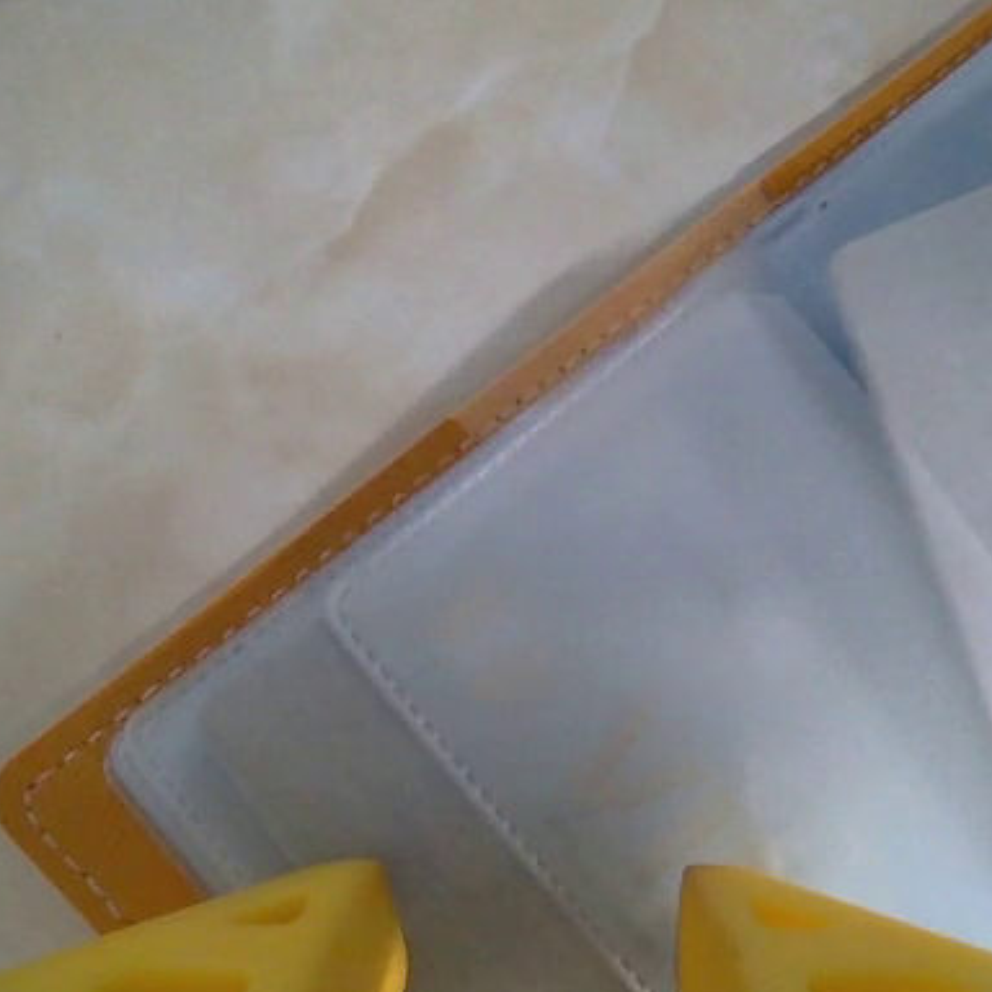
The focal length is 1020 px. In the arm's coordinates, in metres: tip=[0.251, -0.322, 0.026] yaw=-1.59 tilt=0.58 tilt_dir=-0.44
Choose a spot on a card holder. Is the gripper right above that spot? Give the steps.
Card holder: at (288, 729)
Where the gripper would land: (512, 896)
Offset right in the picture ≈ -0.021 m
Offset up in the picture ≈ 0.017 m
Picture right, in the arm's axes = (cos(yaw), sin(yaw)) = (cos(-1.59), sin(-1.59)) = (-0.019, -1.000)
Picture up, in the arm's axes = (-sin(yaw), cos(yaw)) = (1.000, -0.019)
Move = offset right × picture right + offset up × picture up = -0.021 × (-0.019, -1.000) + 0.017 × (1.000, -0.019) = (0.017, 0.021) m
Target = tip + move = (0.251, -0.322) + (0.017, 0.021) = (0.268, -0.301) m
Distance to move = √(0.017² + 0.021²) = 0.027 m
Lined up (within 0.02 m)? 0.027 ≥ 0.02, so no
